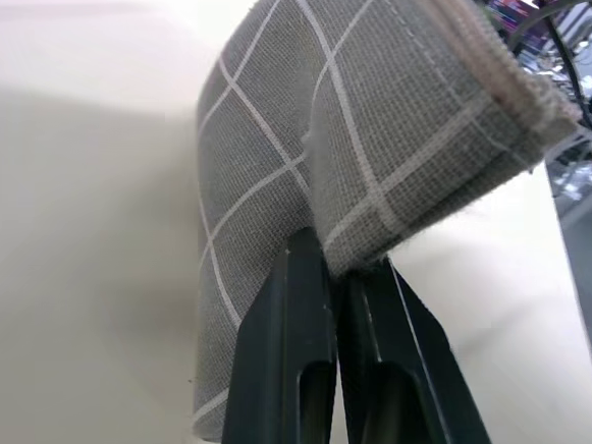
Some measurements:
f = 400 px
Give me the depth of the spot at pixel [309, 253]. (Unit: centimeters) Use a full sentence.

The camera sees the spot at pixel [309, 253] at a depth of 7.1 centimeters.

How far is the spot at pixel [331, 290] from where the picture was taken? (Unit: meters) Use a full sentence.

The estimated depth of the spot at pixel [331, 290] from the camera is 0.072 meters.

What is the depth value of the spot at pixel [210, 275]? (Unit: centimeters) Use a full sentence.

In camera coordinates, the spot at pixel [210, 275] has a depth of 11.8 centimeters.

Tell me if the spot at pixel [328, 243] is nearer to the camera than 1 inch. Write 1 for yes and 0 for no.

0

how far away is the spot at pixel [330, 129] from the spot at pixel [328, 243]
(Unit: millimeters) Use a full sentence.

Measured point to point, the spot at pixel [328, 243] and the spot at pixel [330, 129] are 23 millimeters apart.

